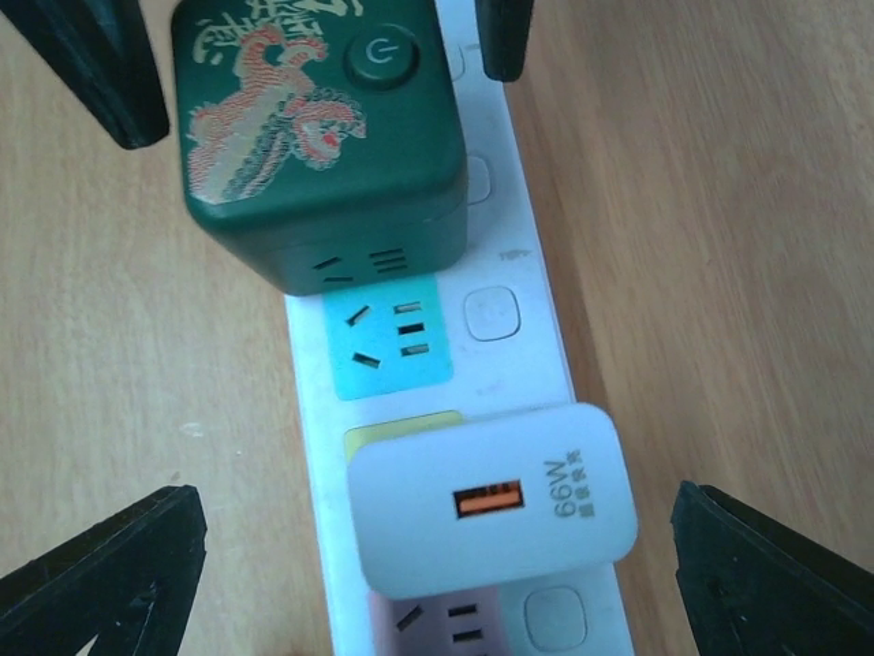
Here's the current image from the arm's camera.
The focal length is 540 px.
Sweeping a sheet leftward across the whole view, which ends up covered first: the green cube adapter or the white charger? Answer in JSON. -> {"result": "the white charger"}
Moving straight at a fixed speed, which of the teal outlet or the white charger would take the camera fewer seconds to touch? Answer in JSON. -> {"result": "the white charger"}
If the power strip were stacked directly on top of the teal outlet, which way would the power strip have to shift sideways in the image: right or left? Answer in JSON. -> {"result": "left"}
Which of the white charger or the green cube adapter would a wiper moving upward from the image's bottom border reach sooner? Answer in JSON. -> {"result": "the white charger"}
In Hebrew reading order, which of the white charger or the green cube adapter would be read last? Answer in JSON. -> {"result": "the green cube adapter"}
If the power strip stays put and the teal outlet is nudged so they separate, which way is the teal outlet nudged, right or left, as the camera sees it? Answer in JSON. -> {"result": "left"}
